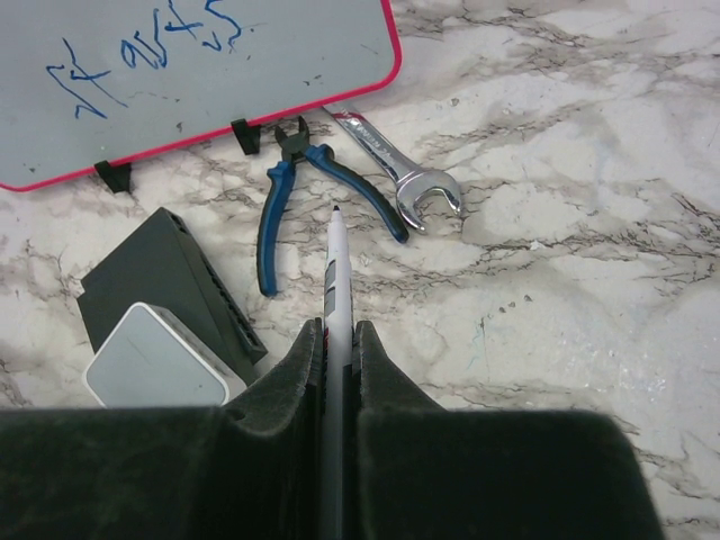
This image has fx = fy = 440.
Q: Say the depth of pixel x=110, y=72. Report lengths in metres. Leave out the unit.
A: 0.342
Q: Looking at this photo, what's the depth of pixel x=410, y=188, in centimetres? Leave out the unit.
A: 33.4
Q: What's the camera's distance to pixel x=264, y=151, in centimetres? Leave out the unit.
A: 39.1
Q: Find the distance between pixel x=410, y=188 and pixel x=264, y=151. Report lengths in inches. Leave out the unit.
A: 5.6
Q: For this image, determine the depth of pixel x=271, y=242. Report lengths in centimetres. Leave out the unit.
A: 35.4
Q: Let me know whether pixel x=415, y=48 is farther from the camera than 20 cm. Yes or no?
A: Yes
